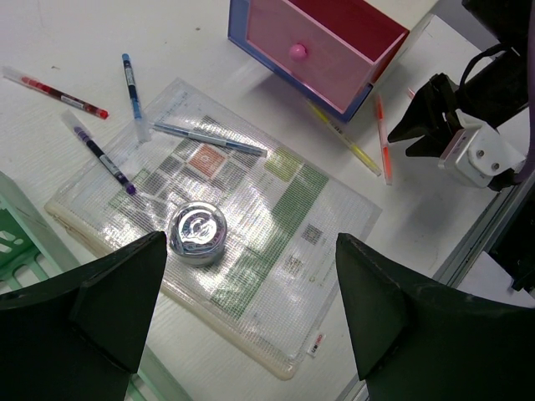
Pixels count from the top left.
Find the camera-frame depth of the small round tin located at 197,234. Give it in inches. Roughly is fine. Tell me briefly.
That's 13 inches.
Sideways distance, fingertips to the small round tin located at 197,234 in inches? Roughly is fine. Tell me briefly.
I'd say 2 inches to the left.
